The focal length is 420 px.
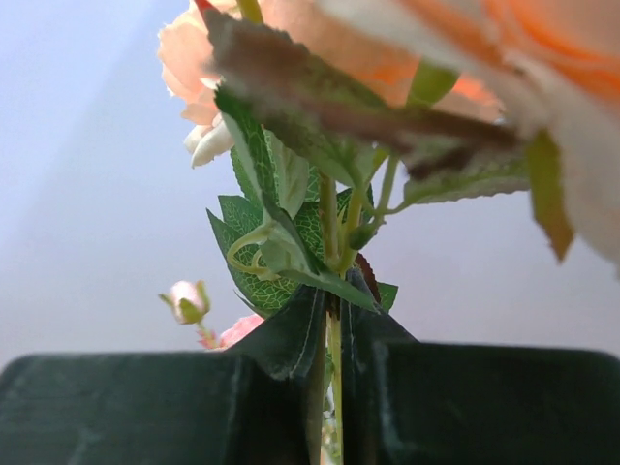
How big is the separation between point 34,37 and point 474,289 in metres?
0.61

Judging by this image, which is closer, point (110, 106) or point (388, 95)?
point (388, 95)

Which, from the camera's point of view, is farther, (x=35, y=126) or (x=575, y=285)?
(x=35, y=126)

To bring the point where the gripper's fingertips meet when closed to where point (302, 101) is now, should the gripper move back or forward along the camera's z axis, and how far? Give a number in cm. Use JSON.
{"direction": "back", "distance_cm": 5.6}

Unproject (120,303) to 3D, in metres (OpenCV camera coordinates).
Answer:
(-0.279, 0.106, 0.630)

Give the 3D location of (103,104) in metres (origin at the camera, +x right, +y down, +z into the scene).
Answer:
(-0.278, -0.173, 0.572)

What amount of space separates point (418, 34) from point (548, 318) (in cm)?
44.7

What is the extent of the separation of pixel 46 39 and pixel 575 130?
63.4 centimetres

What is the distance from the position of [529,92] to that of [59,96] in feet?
2.02

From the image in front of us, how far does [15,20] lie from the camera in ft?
1.72

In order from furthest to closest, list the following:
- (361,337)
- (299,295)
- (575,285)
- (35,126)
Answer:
(35,126) → (575,285) → (299,295) → (361,337)

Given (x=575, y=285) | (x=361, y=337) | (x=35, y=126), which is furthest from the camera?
(x=35, y=126)

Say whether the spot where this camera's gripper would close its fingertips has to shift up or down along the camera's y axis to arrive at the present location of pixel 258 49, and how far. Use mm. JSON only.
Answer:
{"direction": "up", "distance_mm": 58}

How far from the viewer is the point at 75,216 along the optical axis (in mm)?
586

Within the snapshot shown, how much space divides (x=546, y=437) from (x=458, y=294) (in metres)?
0.45

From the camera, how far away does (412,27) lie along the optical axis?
0.09 m

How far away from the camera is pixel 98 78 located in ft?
1.85

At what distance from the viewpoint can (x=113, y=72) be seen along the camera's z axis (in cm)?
56.9

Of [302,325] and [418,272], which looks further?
[418,272]

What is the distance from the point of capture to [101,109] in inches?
22.54

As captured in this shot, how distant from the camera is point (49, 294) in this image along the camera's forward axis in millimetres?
595

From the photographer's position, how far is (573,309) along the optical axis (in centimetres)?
44.1

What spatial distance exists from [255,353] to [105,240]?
0.60 metres

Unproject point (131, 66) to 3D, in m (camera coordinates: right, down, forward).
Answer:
(-0.242, -0.226, 0.573)

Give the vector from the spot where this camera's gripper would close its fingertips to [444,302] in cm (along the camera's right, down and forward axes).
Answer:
(14.9, 6.2, 30.9)

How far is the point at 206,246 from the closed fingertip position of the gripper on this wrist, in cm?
53.4

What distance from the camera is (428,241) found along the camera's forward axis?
455mm
